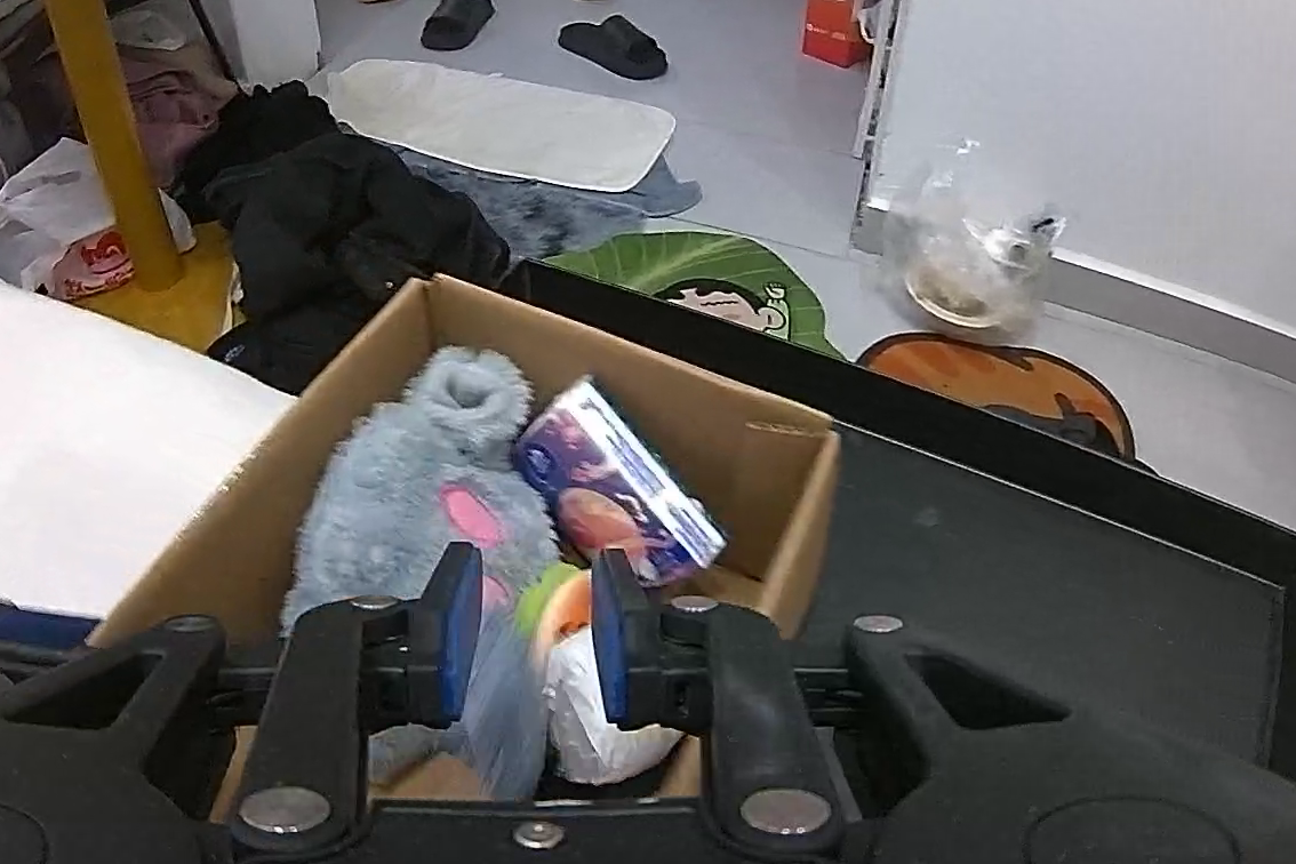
A ruler laid along the purple tissue pack would read about 7.1 cm.
